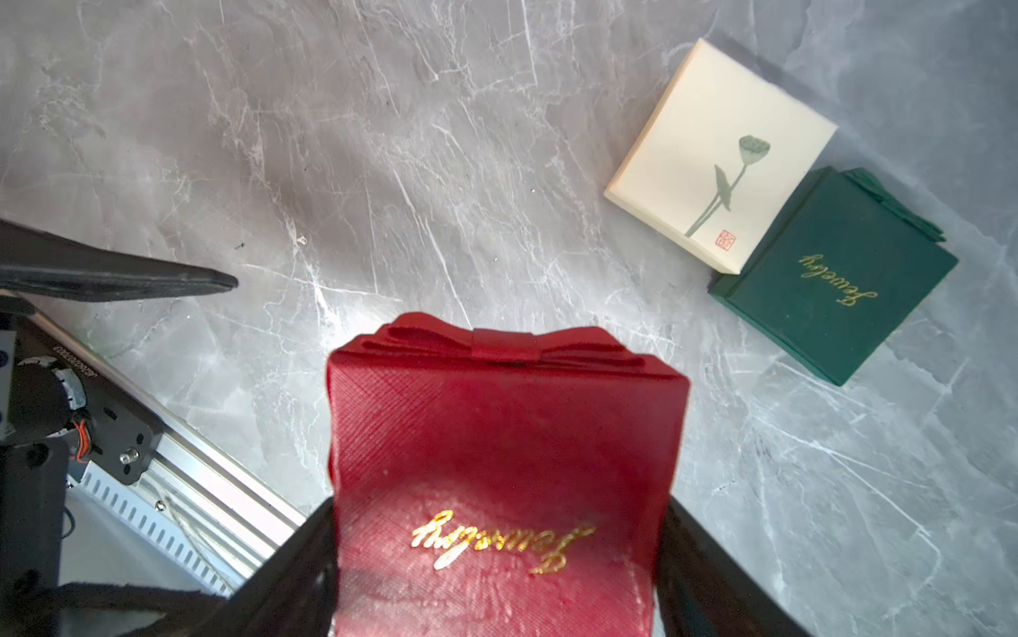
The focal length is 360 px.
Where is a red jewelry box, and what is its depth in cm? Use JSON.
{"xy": [503, 456], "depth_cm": 8.2}
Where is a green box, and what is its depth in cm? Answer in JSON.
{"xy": [846, 264], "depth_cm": 20.0}
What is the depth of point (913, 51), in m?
0.212
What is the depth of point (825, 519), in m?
0.257
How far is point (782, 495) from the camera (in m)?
0.259
